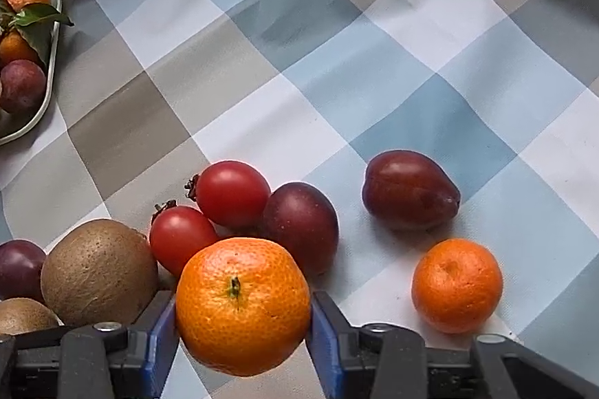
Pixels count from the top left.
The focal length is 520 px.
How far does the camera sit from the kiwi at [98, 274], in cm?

22.5 centimeters

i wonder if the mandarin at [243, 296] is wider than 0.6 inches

yes

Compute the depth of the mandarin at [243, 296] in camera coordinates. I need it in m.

0.121 meters

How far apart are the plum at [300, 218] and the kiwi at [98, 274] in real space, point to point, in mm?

94 millimeters

